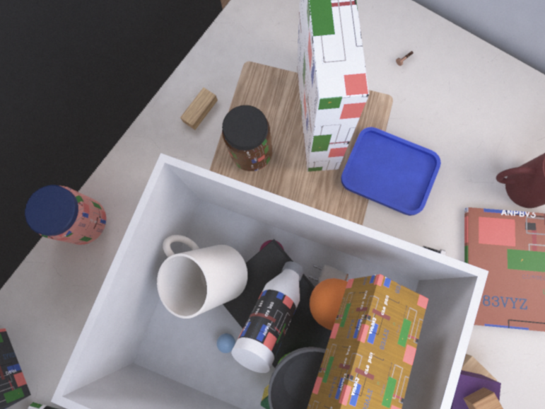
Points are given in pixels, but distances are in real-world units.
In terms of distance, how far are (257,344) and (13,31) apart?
67.6 centimetres

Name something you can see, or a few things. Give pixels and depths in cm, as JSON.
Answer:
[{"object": "block", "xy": [198, 108], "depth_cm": 73.7}, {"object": "mug", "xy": [531, 182], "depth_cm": 63.9}, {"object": "jar", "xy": [247, 137], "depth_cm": 61.7}, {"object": "bottle", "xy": [269, 320], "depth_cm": 53.7}]

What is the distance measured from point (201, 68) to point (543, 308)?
69.2 centimetres

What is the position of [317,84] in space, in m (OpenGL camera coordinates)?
(0.048, 0.128, -0.453)

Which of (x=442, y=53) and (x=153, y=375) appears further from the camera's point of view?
(x=442, y=53)

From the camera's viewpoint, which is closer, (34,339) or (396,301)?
(396,301)

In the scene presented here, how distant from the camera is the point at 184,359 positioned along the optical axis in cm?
67.4

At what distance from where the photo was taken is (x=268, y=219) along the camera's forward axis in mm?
655

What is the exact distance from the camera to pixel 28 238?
112.9cm

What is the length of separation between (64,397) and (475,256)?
1.979 ft

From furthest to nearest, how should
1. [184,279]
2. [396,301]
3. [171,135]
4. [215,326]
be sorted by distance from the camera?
[171,135] > [215,326] > [184,279] > [396,301]

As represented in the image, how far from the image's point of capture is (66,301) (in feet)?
2.302

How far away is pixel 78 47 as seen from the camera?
2.901 feet

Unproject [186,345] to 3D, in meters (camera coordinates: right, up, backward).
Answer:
(-0.137, -0.224, -0.678)

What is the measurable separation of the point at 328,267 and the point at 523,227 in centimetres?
32.1

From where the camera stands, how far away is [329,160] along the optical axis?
2.217 ft

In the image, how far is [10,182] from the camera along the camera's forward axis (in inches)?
37.33

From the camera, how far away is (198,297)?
628 millimetres
